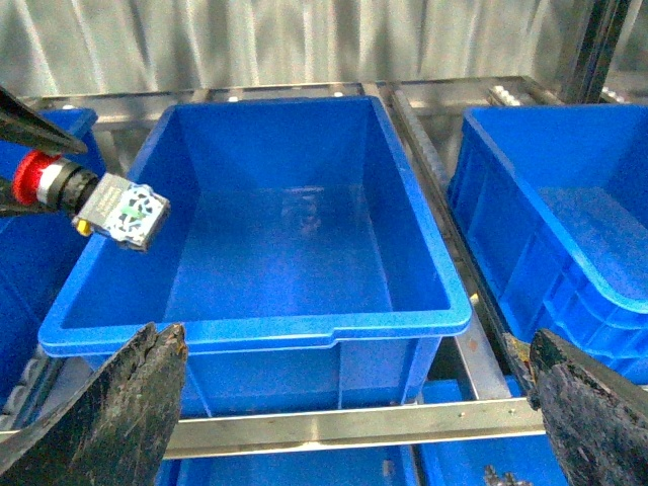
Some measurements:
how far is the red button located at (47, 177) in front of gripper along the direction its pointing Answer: 0.15 m
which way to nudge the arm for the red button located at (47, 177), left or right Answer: Left
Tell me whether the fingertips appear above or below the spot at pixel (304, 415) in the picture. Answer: Above
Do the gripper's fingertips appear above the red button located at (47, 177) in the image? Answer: No
